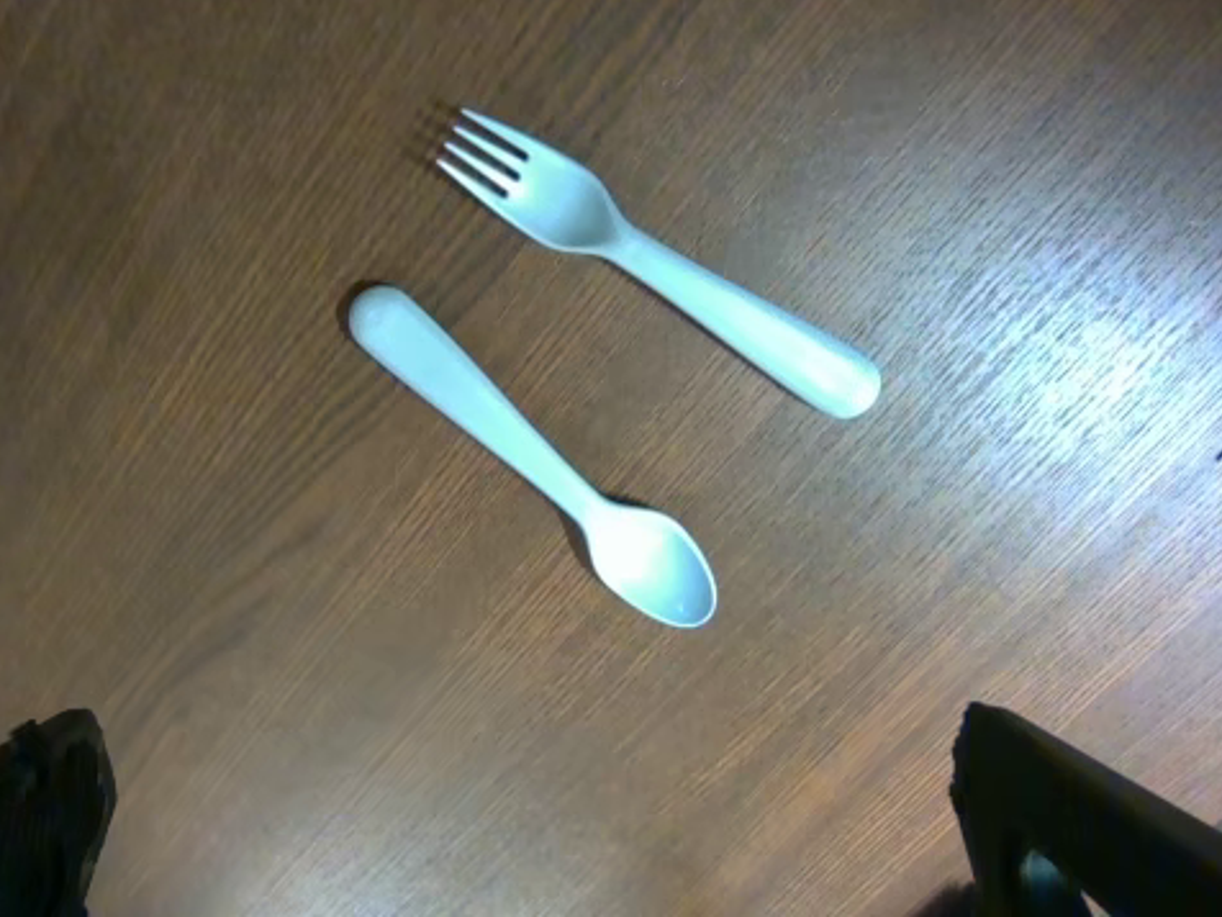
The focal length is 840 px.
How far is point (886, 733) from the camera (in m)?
0.33
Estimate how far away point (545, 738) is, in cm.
32.7
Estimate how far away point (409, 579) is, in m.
0.30
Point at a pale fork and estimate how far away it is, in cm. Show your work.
Position in the image: (537, 186)
Edges: (450, 137), (877, 394)
Size in the image = √((877 - 450)² + (394 - 137)²) = 498 px
Actual size ≈ 15.9 cm
Depth = focal length × actual size / size in the image = 840 × 15.9 / 498 = 26.8 cm
